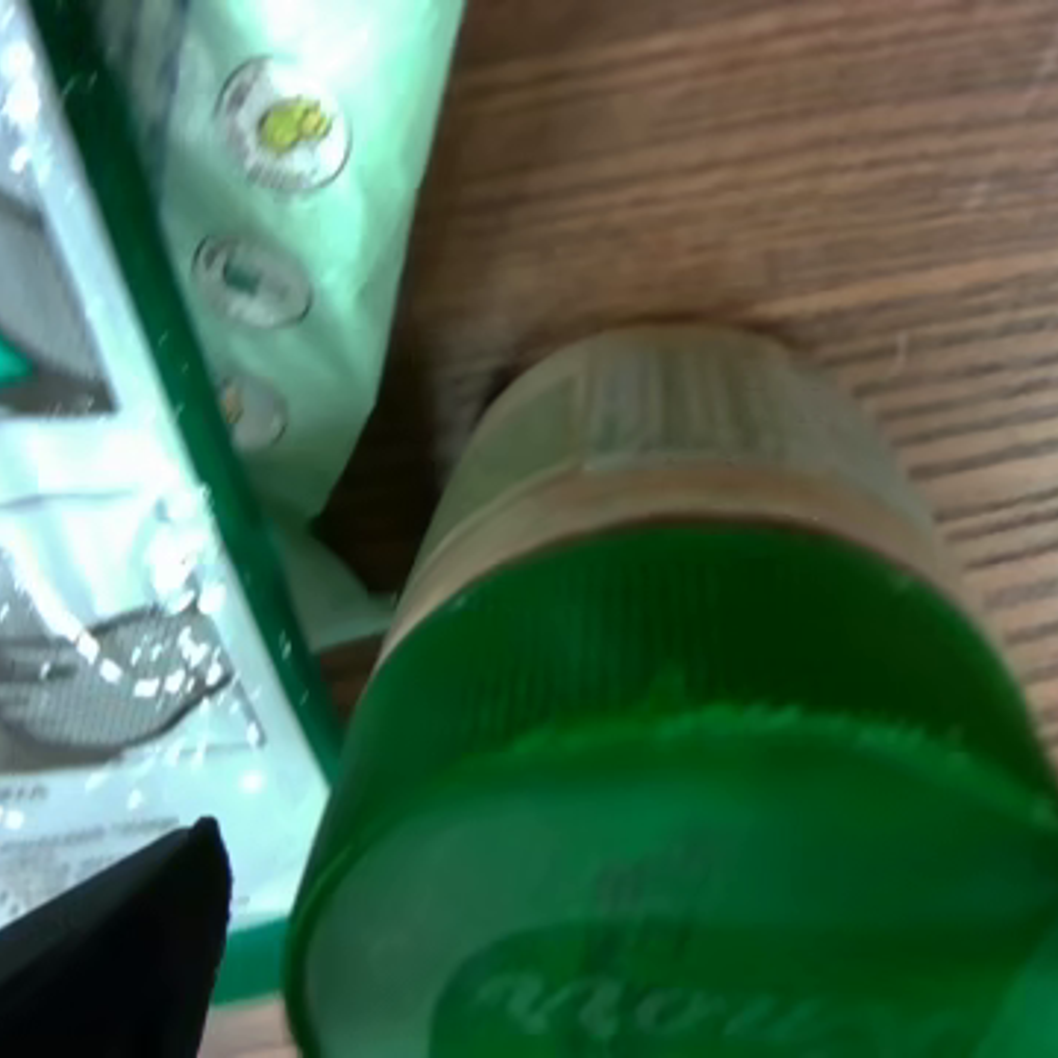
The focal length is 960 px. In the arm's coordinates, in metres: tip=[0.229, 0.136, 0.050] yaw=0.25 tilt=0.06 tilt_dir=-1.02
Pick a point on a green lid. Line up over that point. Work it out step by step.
Green lid: at (703, 839)
Where the gripper would land: (634, 561)
Error right in the image ~ 0.004 m
Error up in the image ~ 0.027 m, ignoring height (the point only appears below the landing spot because of the viewpoint)
Image right, in the arm's axes = (cos(yaw), sin(yaw)) = (cos(0.25), sin(0.25)) = (0.969, 0.247)
Image up, in the arm's axes = (-sin(yaw), cos(yaw)) = (-0.247, 0.969)
Move = error right * image right + error up * image up = 0.004 * (0.969, 0.247) + 0.027 * (-0.247, 0.969) = (-0.003, 0.027) m
Goal = tip + move = (0.229, 0.136) + (-0.003, 0.027) = (0.226, 0.163) m
Length of the move = sqrt((-0.003)**2 + 0.027**2) = 0.027 m
Already lined up (within 0.02 m)? 0.027 >= 0.02, so no
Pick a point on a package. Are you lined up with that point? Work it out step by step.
Package: at (13, 674)
Where the gripper would land: (634, 561)
Error right in the image ~ -0.072 m
Error up in the image ~ 0.009 m, ignoring height (the point only appears below the landing spot because of the viewpoint)
Image right, in the arm's axes = (cos(yaw), sin(yaw)) = (cos(0.25), sin(0.25)) = (0.969, 0.247)
Image up, in the arm's axes = (-sin(yaw), cos(yaw)) = (-0.247, 0.969)
Move = error right * image right + error up * image up = -0.072 * (0.969, 0.247) + 0.009 * (-0.247, 0.969) = (-0.072, -0.009) m
Goal = tip + move = (0.229, 0.136) + (-0.072, -0.009) = (0.157, 0.127) m
Length of the move = sqrt((-0.072)**2 + (-0.009)**2) = 0.073 m
Lined up (within 0.02 m)? 0.073 >= 0.02, so no
